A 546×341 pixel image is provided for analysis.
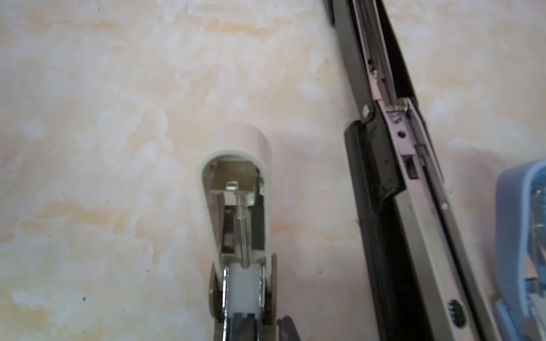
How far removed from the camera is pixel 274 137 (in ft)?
0.495

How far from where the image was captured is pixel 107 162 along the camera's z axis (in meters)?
0.145

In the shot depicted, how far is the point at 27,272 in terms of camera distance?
0.121 meters

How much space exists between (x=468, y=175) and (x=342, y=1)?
0.391ft

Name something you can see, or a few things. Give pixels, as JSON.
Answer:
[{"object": "small white stapler", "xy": [238, 196]}]

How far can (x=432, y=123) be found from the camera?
0.506 ft

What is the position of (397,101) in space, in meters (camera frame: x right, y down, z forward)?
(0.060, -0.031, 0.126)

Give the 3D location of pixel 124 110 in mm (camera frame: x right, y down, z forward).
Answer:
(-94, -35, 158)

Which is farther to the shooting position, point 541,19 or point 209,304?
point 541,19

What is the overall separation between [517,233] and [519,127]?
86 mm

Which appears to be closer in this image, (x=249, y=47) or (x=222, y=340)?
(x=222, y=340)

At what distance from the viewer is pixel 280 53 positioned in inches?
6.89

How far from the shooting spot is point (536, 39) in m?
0.178

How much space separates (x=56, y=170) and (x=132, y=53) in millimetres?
87

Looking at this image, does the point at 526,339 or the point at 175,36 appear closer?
the point at 526,339

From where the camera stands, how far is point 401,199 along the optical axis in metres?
0.111

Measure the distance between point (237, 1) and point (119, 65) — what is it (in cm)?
9.5

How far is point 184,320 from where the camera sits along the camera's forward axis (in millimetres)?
114
